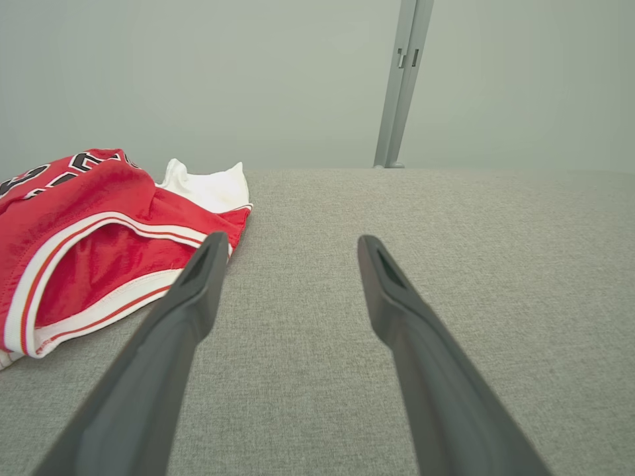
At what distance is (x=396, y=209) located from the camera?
1.205ft

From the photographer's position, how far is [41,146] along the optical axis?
0.644 metres

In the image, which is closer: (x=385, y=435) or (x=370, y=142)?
(x=385, y=435)

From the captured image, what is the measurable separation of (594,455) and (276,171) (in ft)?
1.324

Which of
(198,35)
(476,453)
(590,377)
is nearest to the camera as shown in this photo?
(476,453)

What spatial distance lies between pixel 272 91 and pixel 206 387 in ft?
2.051

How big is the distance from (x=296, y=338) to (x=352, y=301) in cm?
5.4

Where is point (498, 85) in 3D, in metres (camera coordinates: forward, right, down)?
(0.751, 0.406, -0.343)

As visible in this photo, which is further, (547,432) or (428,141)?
(428,141)

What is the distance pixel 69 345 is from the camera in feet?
0.652

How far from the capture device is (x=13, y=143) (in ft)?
2.063

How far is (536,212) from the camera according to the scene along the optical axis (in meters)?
0.392

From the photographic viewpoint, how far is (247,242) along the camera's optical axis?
29.7 cm

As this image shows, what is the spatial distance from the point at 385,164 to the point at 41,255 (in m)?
0.751

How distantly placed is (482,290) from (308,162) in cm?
56.9

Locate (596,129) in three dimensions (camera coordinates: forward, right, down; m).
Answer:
(0.864, 0.709, -0.277)

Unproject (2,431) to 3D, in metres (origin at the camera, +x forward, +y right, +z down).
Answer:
(0.156, -0.176, 0.111)

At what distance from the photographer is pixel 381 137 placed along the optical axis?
0.771m

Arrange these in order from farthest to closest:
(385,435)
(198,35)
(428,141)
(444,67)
(428,141) > (444,67) > (198,35) > (385,435)

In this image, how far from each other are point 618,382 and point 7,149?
3.392ft

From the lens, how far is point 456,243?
32.4cm

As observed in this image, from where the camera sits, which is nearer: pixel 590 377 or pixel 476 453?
pixel 476 453

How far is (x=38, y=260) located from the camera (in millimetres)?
188
